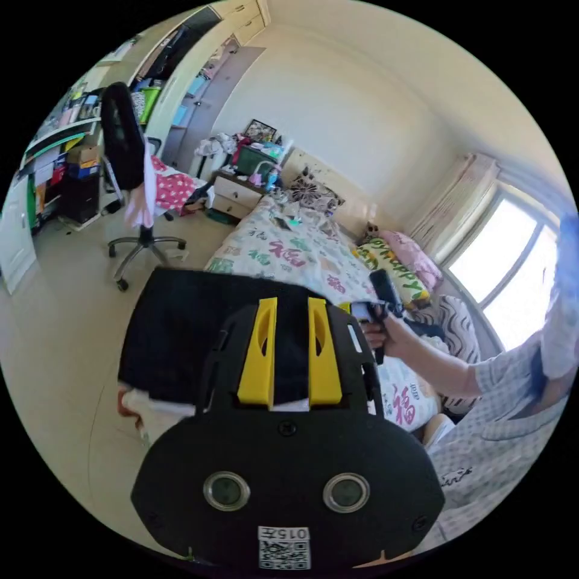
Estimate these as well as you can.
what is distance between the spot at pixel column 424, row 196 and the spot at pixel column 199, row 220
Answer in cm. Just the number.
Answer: 370.0
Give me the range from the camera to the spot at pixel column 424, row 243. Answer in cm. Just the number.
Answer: 215.6
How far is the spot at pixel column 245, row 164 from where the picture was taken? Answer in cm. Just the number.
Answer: 177.7
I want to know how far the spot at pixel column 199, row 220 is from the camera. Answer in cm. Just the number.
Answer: 182.5
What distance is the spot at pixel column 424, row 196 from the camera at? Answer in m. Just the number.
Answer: 2.198
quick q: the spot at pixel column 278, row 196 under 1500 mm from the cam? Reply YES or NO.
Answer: NO
